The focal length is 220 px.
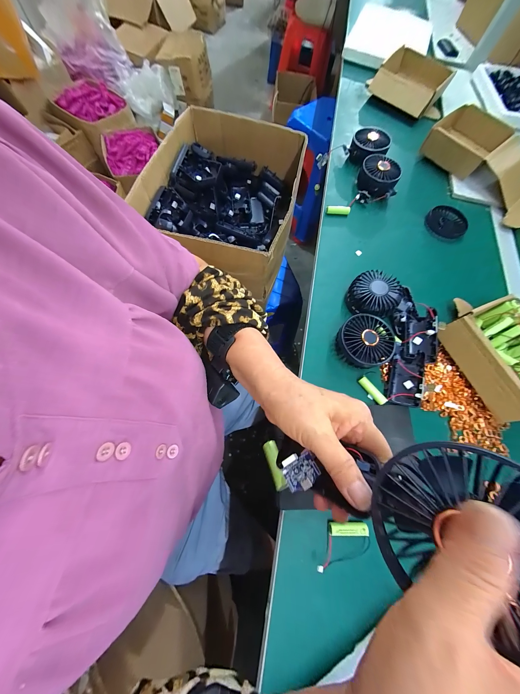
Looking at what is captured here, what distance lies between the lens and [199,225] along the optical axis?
0.472 metres

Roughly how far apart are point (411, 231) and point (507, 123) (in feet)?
1.438

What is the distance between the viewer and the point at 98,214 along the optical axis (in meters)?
0.167

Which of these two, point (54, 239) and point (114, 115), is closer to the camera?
point (54, 239)

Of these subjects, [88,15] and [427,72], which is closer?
[427,72]

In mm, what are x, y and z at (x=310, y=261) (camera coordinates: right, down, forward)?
(303, -514, 1320)

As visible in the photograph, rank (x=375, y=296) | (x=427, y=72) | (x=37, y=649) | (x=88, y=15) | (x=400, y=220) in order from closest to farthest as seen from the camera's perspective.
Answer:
(x=37, y=649)
(x=375, y=296)
(x=400, y=220)
(x=427, y=72)
(x=88, y=15)

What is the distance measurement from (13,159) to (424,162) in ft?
2.623

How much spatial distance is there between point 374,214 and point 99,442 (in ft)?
2.018

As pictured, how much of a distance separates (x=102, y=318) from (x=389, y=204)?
1.976 feet

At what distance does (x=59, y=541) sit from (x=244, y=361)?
0.174 metres

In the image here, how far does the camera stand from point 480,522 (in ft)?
0.302

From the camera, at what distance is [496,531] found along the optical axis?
0.290ft

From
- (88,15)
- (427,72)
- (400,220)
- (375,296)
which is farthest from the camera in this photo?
(88,15)

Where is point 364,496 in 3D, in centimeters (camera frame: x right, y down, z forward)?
(6.9, 9.9, 14.6)

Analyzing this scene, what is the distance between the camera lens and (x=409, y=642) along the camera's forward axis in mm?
85

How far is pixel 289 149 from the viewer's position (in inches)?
19.30

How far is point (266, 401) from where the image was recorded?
193 millimetres

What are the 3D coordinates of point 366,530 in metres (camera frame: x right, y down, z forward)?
(0.142, 0.244, 0.293)

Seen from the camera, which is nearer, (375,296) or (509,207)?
(375,296)

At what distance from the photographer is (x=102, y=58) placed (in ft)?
3.697

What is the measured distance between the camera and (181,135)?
1.516 ft

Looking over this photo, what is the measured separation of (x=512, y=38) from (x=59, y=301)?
1.324 metres
